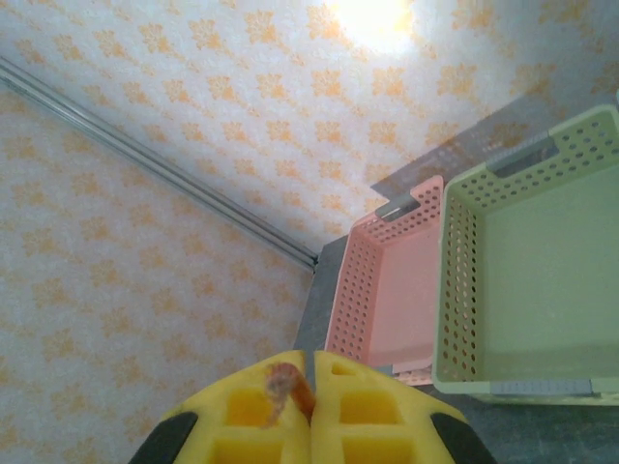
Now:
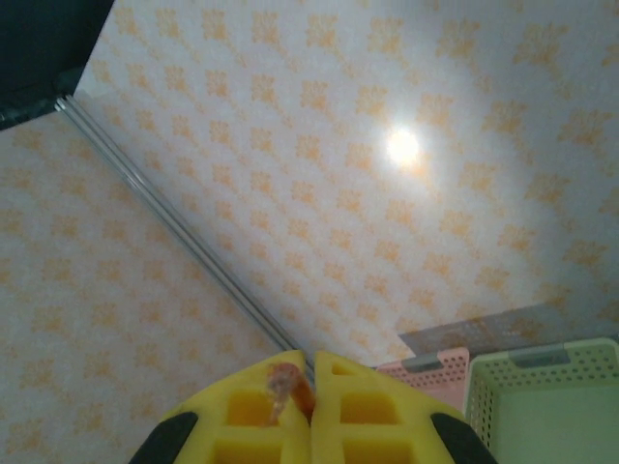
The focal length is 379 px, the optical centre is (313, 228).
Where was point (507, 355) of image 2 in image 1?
[484, 166]
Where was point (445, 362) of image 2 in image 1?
[420, 197]
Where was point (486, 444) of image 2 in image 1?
[472, 269]
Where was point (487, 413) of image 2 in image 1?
[471, 237]
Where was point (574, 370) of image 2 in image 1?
[565, 161]
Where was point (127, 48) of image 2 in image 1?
out of view
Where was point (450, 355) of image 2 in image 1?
[424, 188]
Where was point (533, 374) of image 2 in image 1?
[517, 181]
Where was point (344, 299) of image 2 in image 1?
[302, 161]
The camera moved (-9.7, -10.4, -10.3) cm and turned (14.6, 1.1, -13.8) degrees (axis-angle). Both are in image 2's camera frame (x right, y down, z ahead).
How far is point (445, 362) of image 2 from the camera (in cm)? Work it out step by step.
Same point in image 1: (420, 197)
Lens distortion: small
With the camera's turn undone = (420, 197) rotated by (-14.6, -1.1, 13.8) degrees = (407, 319)
Shift in y = 319 - 362 = -43 px
Pixels from centre = 319 - 228 = 91 px
Depth = (focal length · move down - pixels from centre · move ahead) / shift = (379 · (-10.4) - 91 · (-10.3)) / (-43) = (-3941.6 - (-937.3)) / (-43) = -3004.3 / (-43) = 69.9 cm
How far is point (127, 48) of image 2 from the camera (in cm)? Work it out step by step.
Same point in image 1: out of view, so can't triangulate
Depth ≈ 70.7 cm
